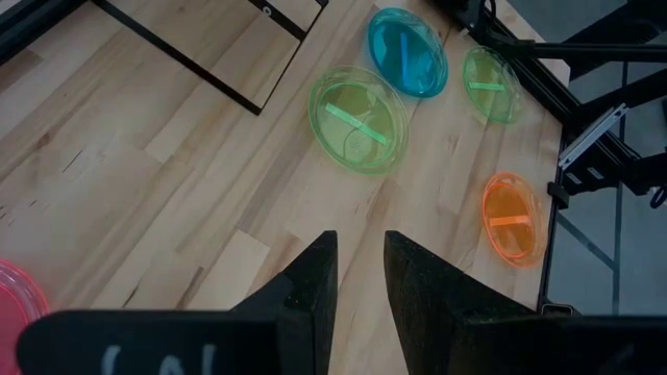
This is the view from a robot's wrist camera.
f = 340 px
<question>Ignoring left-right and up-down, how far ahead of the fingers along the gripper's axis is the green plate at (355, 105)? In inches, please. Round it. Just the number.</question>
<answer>15</answer>
